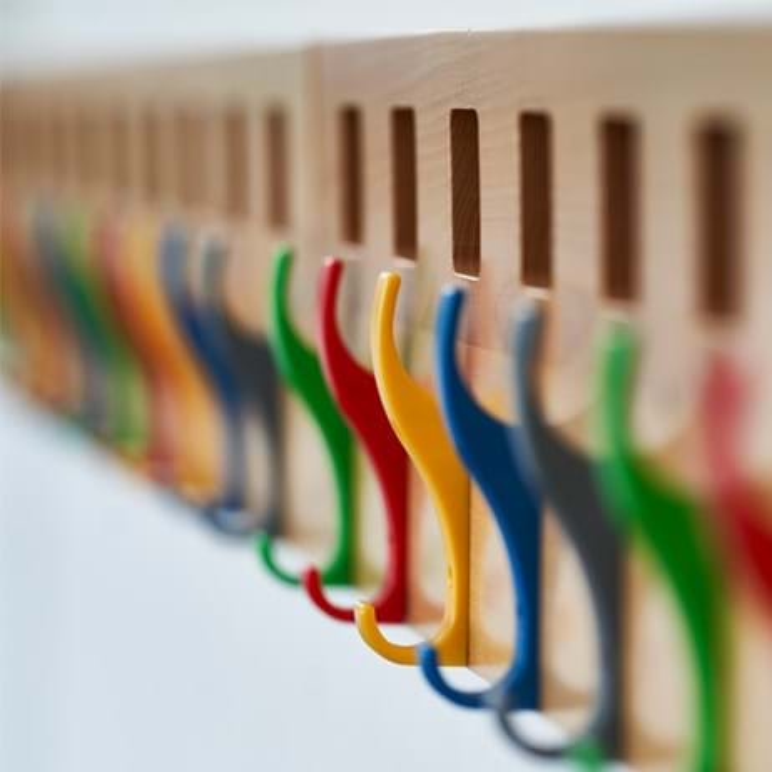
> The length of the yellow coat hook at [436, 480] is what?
around 5.4 inches
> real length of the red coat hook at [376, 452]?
around 5.3 inches
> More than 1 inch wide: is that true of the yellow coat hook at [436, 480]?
no
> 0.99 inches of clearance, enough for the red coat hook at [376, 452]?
yes
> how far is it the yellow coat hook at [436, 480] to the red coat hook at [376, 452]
around 2.6 inches
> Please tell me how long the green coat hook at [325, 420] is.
around 5.2 inches
